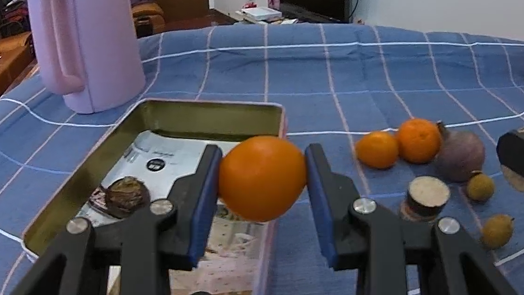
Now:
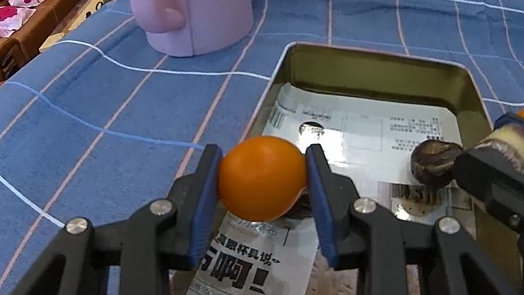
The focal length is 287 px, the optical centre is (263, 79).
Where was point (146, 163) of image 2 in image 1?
[45, 186]
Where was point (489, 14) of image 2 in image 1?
[362, 52]
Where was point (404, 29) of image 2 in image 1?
[271, 79]
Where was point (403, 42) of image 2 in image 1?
[266, 90]
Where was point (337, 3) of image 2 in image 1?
[214, 62]
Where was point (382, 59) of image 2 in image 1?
[210, 106]
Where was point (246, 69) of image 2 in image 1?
hidden
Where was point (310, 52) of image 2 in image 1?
[157, 105]
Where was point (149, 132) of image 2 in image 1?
[50, 167]
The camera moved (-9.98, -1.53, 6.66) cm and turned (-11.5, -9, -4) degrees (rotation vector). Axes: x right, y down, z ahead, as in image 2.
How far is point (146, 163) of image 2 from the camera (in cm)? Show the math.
Same point in image 1: (45, 186)
Lens distortion: too large to triangulate
Estimated depth ≈ 18.6 cm
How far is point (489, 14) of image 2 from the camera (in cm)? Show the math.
Same point in image 1: (362, 52)
Lens distortion: too large to triangulate
Estimated depth ≈ 30.3 cm
